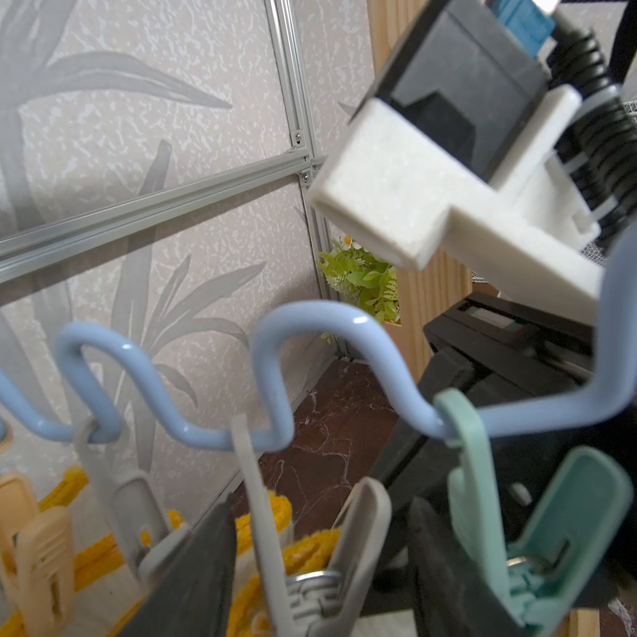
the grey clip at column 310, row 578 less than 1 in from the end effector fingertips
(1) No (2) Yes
(2)
